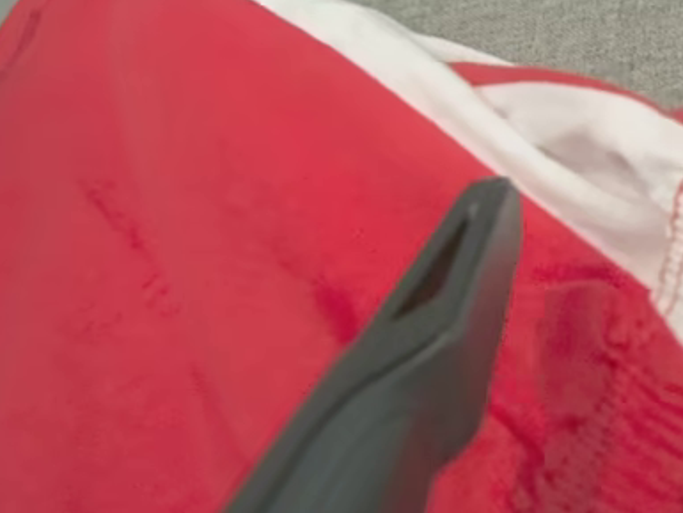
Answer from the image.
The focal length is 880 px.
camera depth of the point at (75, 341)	23.6 cm
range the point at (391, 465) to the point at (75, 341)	17.0 cm
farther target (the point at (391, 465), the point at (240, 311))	the point at (240, 311)
